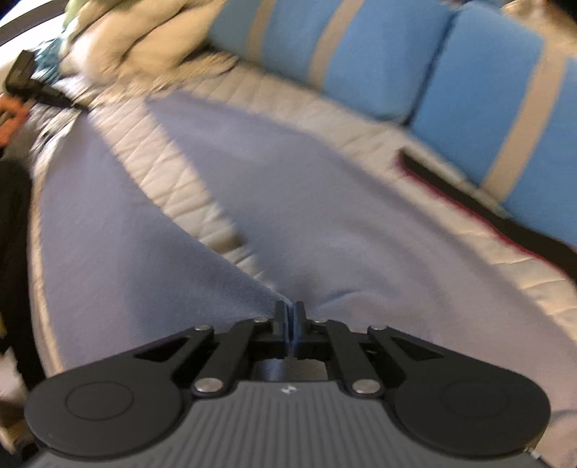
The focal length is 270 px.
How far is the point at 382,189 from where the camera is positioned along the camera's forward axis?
0.953 feet

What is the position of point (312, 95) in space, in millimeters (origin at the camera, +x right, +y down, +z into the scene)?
(53, -305, 489)

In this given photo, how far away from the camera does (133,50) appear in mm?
471

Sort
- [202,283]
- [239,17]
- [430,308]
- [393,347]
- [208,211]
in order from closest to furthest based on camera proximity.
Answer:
[393,347]
[202,283]
[430,308]
[208,211]
[239,17]

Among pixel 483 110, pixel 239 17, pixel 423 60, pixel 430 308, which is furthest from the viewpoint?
pixel 239 17

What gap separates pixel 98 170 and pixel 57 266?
146mm

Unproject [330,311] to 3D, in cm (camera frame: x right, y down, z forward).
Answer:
(3.1, 4.8, 18.6)

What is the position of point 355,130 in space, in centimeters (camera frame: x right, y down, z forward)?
(11.0, -18.3, 39.6)

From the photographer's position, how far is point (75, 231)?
0.663 feet

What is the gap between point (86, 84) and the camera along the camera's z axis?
0.494 metres

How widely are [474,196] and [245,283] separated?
0.351m

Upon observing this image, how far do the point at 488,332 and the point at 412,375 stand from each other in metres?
0.222

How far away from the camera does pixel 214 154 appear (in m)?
0.303

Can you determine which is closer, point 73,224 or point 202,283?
point 202,283

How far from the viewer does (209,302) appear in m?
0.163

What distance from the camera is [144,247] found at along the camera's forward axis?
18.4cm

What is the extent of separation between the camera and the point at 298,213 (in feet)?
0.830

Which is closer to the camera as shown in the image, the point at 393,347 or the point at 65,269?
the point at 393,347

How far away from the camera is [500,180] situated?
0.304 meters

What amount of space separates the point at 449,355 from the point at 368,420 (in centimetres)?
3.8

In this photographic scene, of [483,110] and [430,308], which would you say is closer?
[430,308]

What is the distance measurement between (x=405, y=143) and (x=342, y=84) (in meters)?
0.172

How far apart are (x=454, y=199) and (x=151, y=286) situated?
36.5 cm
